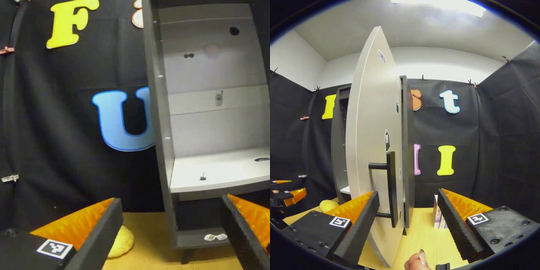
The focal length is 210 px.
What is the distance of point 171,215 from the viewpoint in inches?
17.47

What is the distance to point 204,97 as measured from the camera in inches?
25.49

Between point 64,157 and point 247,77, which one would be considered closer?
point 247,77

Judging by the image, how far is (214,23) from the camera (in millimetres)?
582

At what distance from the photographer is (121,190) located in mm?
931

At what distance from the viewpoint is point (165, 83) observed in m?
0.65

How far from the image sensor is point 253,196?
61.5 centimetres

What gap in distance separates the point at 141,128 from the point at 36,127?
0.53 m

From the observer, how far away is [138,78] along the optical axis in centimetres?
87.2

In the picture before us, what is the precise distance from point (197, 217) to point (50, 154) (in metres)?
0.74

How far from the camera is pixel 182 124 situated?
687 mm

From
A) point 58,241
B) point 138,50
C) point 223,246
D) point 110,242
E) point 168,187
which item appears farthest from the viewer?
point 138,50

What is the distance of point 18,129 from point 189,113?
858 mm

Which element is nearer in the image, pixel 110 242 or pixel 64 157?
pixel 110 242

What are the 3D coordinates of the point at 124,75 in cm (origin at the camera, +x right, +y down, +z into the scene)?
(-5.4, -30.2, 87.8)

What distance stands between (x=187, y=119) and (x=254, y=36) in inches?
16.82

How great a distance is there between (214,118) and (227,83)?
0.465ft

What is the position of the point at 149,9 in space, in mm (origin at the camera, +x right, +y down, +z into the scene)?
(24, -319, 381)

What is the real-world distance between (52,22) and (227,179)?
1.14m

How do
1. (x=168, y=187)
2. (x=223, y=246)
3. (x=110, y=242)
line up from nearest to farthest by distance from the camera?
1. (x=110, y=242)
2. (x=168, y=187)
3. (x=223, y=246)

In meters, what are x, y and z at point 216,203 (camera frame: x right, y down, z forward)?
(0.273, 0.287, 0.644)

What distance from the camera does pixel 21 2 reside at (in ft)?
2.92

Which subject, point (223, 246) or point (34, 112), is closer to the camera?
point (223, 246)
